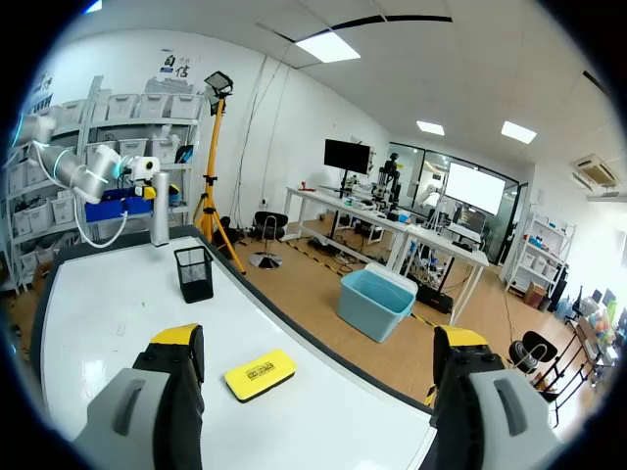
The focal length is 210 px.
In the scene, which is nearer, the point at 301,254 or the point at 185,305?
the point at 185,305

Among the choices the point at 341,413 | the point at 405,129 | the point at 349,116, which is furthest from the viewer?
the point at 405,129

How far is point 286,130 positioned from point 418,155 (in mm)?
3969

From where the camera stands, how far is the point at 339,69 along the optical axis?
7.637ft

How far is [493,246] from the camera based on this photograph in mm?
4063

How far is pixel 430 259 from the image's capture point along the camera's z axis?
2.77 metres

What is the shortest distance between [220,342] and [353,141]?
4572 millimetres

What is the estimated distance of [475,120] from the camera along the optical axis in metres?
2.42

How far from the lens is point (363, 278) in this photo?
1.70 metres

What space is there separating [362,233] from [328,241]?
4.438ft

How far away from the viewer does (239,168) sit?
2.52 meters

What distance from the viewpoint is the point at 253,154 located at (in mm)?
2583

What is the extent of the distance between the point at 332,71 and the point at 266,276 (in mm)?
3140

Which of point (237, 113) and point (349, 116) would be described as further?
point (349, 116)

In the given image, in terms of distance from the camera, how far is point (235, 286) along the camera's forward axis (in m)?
0.47

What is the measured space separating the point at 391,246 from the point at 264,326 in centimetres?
352.2

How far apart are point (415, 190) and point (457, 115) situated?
9.225 ft

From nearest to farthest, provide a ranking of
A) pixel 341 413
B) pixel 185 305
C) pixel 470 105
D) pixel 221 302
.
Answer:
pixel 341 413 < pixel 185 305 < pixel 221 302 < pixel 470 105

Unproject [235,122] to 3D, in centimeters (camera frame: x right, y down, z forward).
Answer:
(-107.3, -150.9, 220.4)

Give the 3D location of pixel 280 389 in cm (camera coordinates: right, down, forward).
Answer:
(-5.9, 22.9, 25.3)

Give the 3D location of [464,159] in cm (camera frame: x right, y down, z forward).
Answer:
(386.6, -213.6, 415.9)

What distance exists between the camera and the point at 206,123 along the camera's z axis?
190.2 cm

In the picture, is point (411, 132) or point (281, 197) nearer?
point (281, 197)
